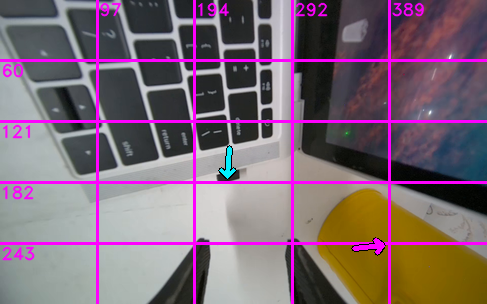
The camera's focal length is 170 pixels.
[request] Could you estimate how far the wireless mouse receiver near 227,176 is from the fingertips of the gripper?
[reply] About 1.6 in straight-line.
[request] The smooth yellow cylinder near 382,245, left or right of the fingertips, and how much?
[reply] About 4.2 in to the right, I think.
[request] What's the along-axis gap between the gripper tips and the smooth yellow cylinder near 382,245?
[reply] About 1.1 in.
